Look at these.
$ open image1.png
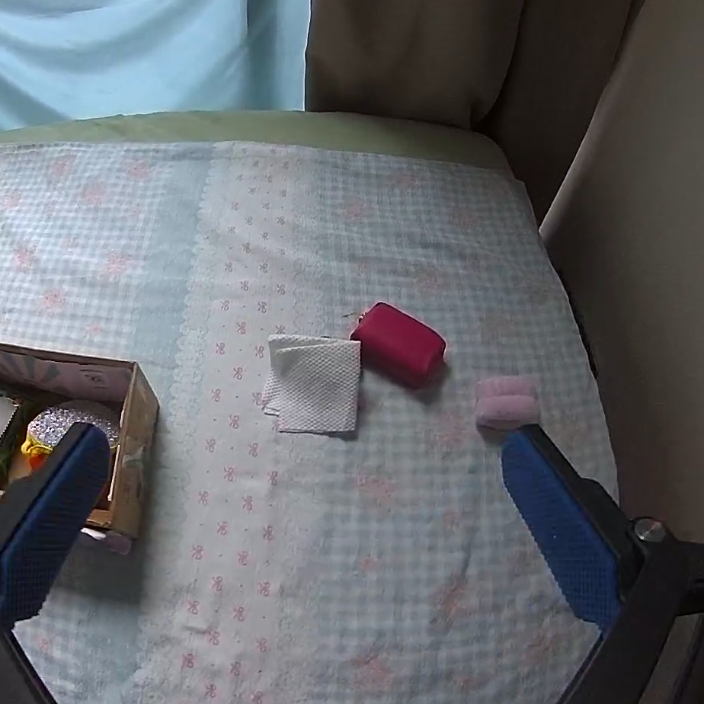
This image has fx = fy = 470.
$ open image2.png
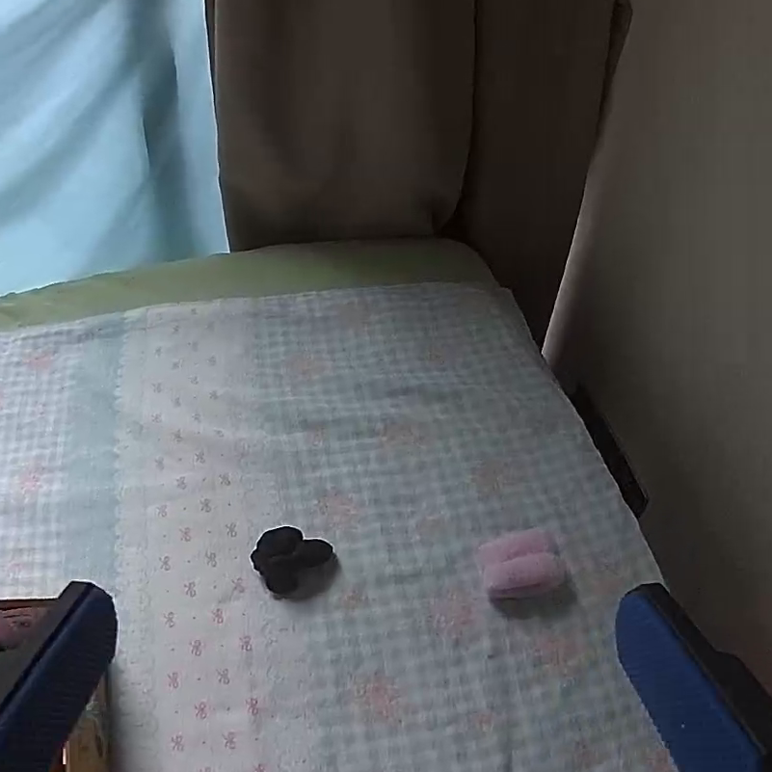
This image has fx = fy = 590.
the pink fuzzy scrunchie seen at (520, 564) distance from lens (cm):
51.5
